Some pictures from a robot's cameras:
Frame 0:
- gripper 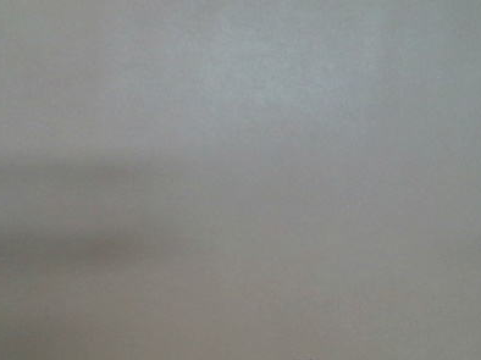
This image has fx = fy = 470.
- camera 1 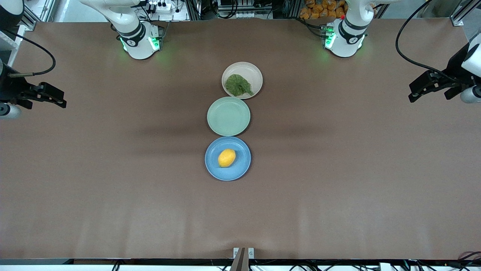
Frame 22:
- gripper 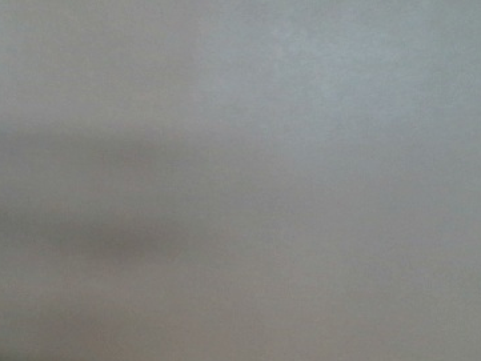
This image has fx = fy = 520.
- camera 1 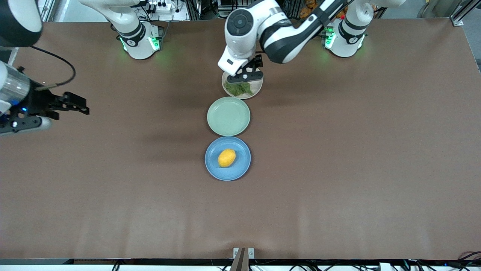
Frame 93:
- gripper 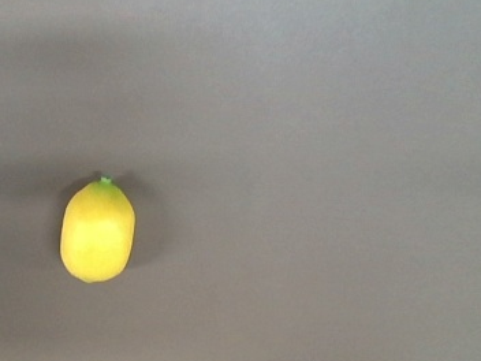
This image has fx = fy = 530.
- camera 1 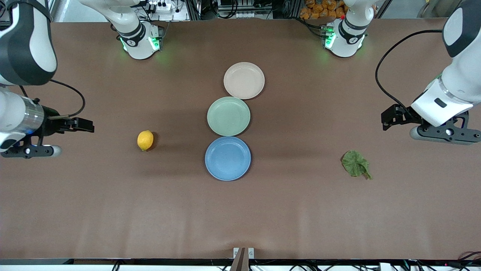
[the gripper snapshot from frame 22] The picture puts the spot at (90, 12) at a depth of 51.3 cm.
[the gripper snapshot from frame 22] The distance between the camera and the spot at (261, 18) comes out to 51.6 cm.
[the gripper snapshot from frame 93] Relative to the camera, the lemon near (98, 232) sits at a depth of 40.5 cm.
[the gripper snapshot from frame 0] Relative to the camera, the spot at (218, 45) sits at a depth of 56.3 cm.
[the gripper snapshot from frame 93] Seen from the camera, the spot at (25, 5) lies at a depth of 40.2 cm.
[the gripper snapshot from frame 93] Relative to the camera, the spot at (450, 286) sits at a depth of 52.3 cm.
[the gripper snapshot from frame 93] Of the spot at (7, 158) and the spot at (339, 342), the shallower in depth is the spot at (7, 158).
